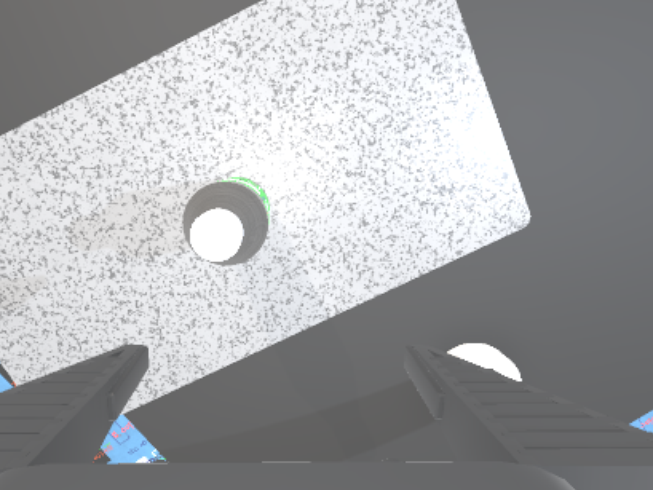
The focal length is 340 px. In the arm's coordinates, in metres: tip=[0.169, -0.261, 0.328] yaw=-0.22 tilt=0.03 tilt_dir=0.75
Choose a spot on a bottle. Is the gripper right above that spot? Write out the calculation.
Bottle: pixel (222, 227)
Going straight down, the gripper lands at: (275, 223)
Gap right in the image ≈ -0.031 m
Gap up in the image ≈ 0.021 m
Image right, in the arm's axes = (cos(yaw), sin(yaw)) = (cos(-0.22), sin(-0.22)) = (0.976, -0.218)
Image up, in the arm's axes = (-sin(yaw), cos(yaw)) = (0.218, 0.976)
Move = gap right × image right + gap up × image up = -0.031 × (0.976, -0.218) + 0.021 × (0.218, 0.976) = (-0.026, 0.027) m
New position = tip + move = (0.169, -0.261) + (-0.026, 0.027) = (0.143, -0.234) m
Length of the move = √((-0.026)² + 0.027²) = 0.037 m
Lined up (within 0.02 m)? 0.037 ≥ 0.02, so no
